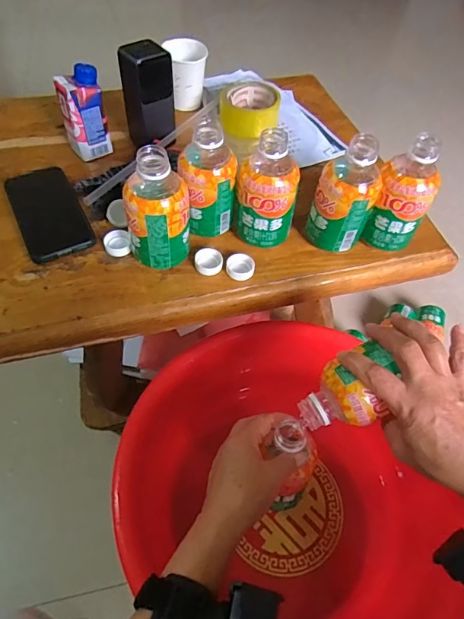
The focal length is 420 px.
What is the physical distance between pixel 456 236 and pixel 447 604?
1.098 m

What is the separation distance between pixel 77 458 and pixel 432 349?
0.713 meters

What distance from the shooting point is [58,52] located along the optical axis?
195.1cm

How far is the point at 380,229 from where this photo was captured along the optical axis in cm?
49.8

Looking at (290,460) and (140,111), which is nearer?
(290,460)

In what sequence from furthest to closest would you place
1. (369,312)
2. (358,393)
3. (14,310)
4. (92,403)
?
(369,312)
(92,403)
(14,310)
(358,393)

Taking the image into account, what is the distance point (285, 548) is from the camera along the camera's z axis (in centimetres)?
51.1

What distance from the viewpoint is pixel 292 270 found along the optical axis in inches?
19.82

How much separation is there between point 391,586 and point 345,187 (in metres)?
0.433

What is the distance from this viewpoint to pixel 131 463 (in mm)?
444

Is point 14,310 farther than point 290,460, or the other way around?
point 14,310

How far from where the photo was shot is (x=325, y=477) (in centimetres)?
55.9

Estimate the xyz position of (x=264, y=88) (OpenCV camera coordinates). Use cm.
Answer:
(5.0, -34.3, 65.6)

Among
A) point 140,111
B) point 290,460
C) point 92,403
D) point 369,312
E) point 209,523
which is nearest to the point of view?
point 209,523

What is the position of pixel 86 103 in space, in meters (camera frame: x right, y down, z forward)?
(-0.188, -0.266, 0.545)

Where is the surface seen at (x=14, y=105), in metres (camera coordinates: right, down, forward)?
(-0.356, -0.335, 0.692)

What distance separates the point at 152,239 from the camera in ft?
1.449

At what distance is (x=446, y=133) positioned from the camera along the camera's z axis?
1517 millimetres

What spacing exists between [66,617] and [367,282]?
27.11 inches

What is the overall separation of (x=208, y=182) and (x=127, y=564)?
381 mm

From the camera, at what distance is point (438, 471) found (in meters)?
0.335

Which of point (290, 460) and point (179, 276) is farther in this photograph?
point (179, 276)

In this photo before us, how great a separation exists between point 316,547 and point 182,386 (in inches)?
10.04
